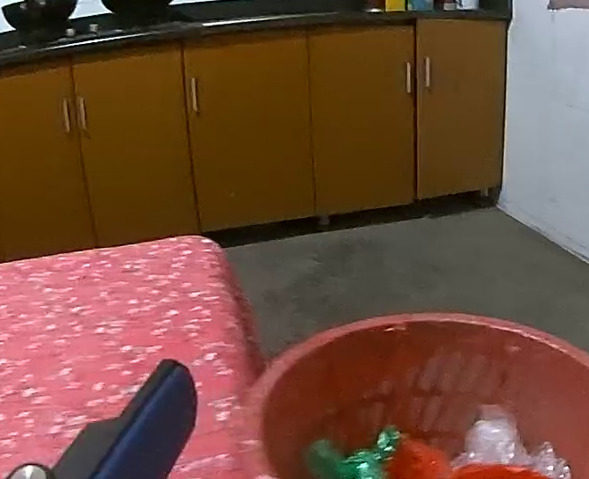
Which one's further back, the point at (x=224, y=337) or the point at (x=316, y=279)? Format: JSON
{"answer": "point at (x=316, y=279)"}
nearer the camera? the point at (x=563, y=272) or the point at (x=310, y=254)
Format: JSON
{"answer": "point at (x=563, y=272)"}
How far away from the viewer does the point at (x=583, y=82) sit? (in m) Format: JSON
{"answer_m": 1.42}
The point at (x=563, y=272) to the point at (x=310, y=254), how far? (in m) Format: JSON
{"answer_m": 0.83}
